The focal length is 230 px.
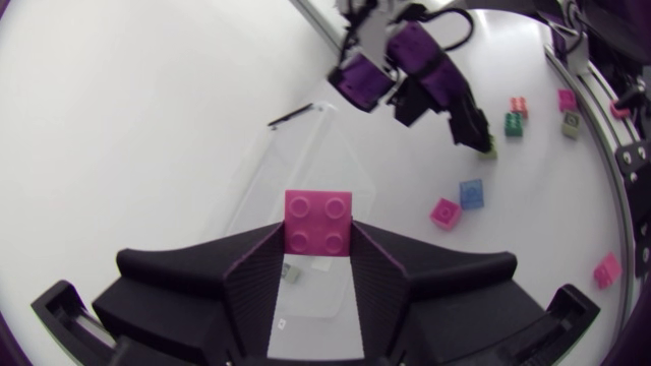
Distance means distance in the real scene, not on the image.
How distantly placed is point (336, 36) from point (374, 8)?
2.546 feet

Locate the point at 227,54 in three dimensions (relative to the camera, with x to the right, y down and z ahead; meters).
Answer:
(-0.339, -0.427, 0.763)

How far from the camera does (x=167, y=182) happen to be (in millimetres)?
560

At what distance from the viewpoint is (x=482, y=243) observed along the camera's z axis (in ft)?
0.695

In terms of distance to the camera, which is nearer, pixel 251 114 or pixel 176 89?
pixel 176 89

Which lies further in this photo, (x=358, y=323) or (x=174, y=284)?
(x=358, y=323)

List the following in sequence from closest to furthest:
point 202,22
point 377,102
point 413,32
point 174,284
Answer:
1. point 174,284
2. point 413,32
3. point 377,102
4. point 202,22

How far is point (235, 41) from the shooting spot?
796mm

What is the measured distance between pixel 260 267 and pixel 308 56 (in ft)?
3.978

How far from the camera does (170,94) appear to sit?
592 mm

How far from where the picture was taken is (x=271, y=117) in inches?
34.58

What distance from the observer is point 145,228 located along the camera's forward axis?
487 millimetres

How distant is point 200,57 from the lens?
0.681 metres

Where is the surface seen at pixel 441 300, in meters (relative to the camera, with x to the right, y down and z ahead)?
(0.027, 0.029, 0.038)

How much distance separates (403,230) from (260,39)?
95.7 cm

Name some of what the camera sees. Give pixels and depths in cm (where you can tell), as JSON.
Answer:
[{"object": "container", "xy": [290, 167]}, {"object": "red brick", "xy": [317, 221], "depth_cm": 10.5}]

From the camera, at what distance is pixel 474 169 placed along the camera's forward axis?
0.277 meters

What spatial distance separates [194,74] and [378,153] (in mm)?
643
